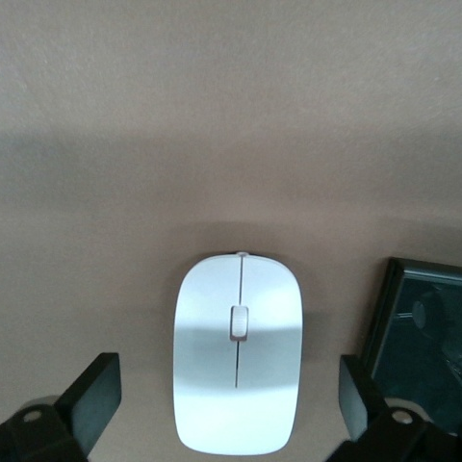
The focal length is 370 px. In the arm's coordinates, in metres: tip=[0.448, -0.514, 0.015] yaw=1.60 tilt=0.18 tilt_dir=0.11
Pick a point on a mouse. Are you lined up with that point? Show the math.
Mouse: at (238, 322)
Going straight down, the gripper lands at: (229, 376)
Error right in the image ≈ 0.005 m
Error up in the image ≈ 0.027 m
Image right, in the arm's axes = (cos(yaw), sin(yaw)) = (cos(1.60), sin(1.60)) = (-0.029, 1.000)
Image up, in the arm's axes = (-sin(yaw), cos(yaw)) = (-1.000, -0.029)
Move = error right * image right + error up * image up = 0.005 * (-0.029, 1.000) + 0.027 * (-1.000, -0.029) = (-0.027, 0.004) m
New position = tip + move = (0.448, -0.514) + (-0.027, 0.004) = (0.421, -0.510) m
Distance to move = sqrt((-0.027)^2 + 0.004^2) = 0.027 m
Lined up (within 0.02 m)? 0.027 >= 0.02, so no
